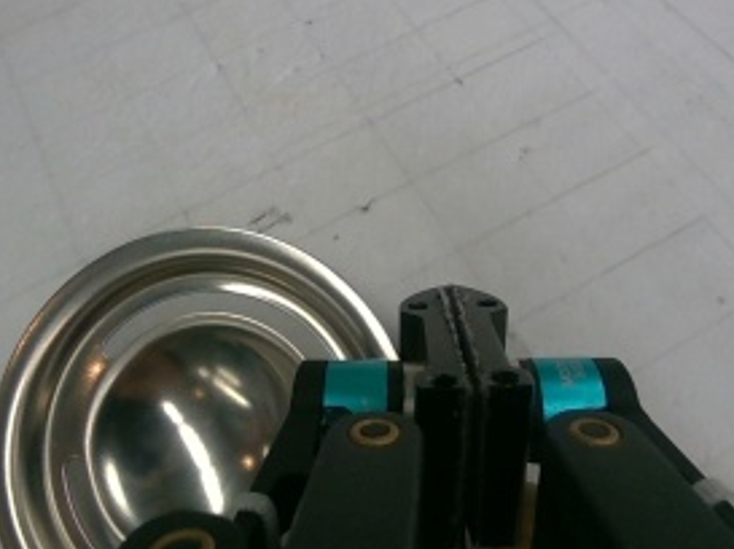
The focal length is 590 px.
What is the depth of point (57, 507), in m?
0.094
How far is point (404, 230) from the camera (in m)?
0.123
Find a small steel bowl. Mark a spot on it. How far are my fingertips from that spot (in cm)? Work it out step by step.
Where the fingertips would meet: pixel (432, 351), depth ≈ 11.2 cm
Small steel bowl: pixel (162, 348), depth ≈ 10.3 cm
Ahead = object depth - fingertip depth = 10.3 - 11.2 = -0.9 cm
Right of the fingertips ≈ -4.8 cm
Down from the fingertips ≈ -0.1 cm
Straight-line distance = √(ahead² + right² + down²) = √((-0.9)² + (-4.8)² + (-0.1)²) = 4.9 cm
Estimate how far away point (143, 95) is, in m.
0.143
